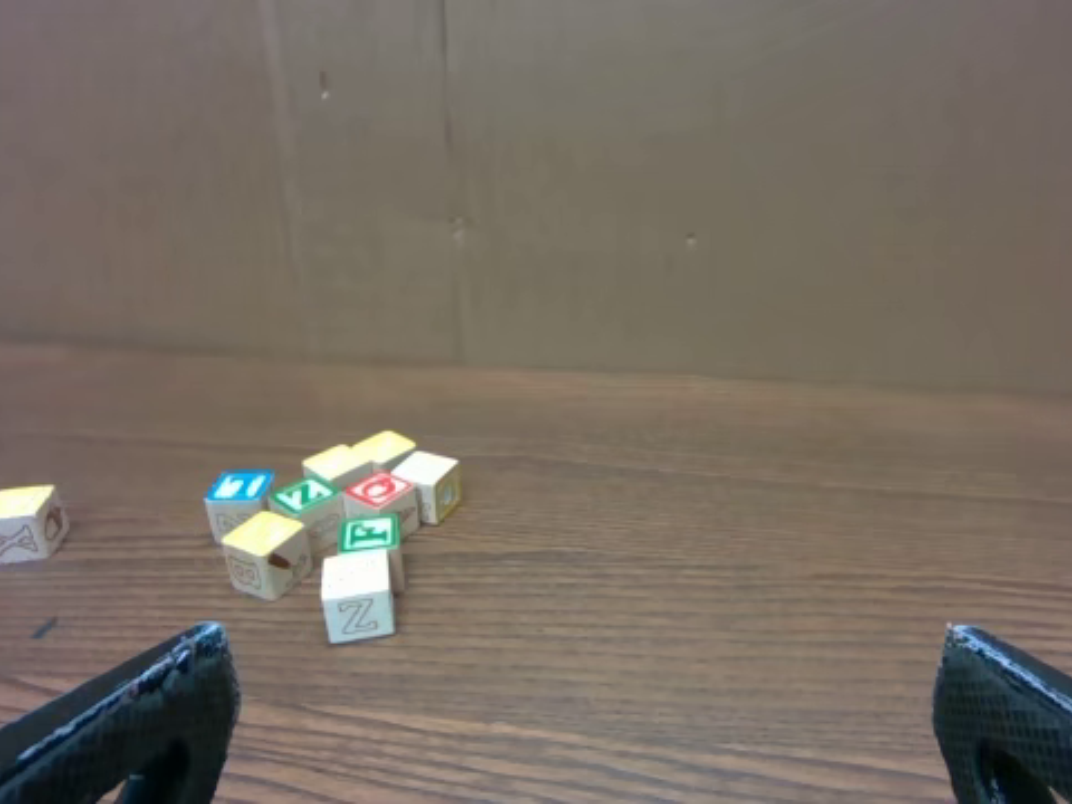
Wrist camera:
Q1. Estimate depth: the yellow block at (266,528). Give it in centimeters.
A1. From the lens, the yellow block at (266,528) is about 37.9 centimeters away.

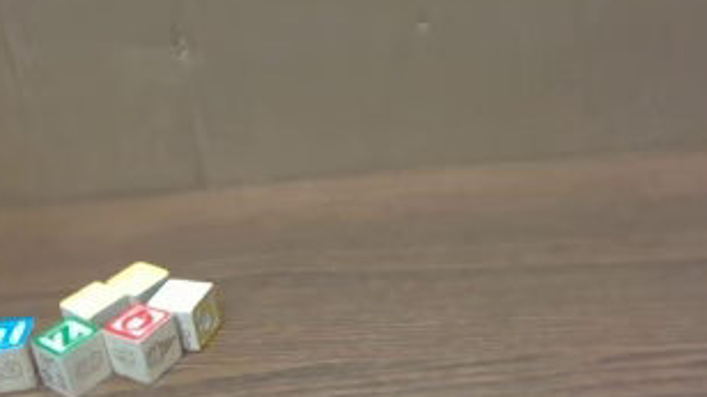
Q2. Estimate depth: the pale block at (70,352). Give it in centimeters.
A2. From the lens, the pale block at (70,352) is about 40.6 centimeters away.

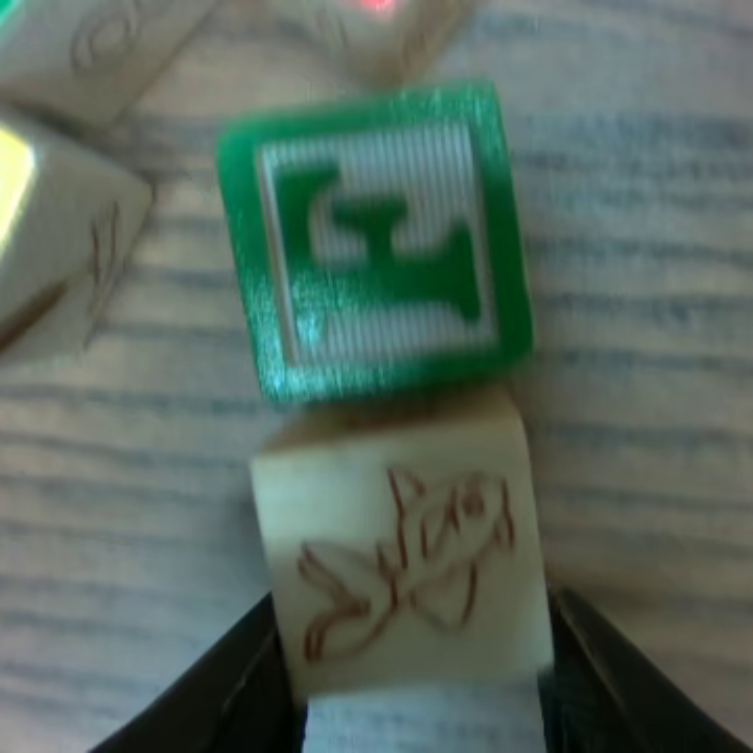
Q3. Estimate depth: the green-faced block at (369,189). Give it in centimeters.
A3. From the lens, the green-faced block at (369,189) is about 6.8 centimeters away.

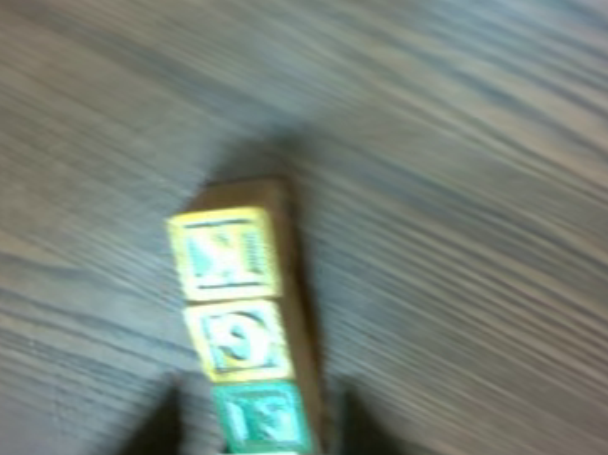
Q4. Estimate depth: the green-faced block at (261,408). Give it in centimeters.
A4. From the lens, the green-faced block at (261,408) is about 18.1 centimeters away.

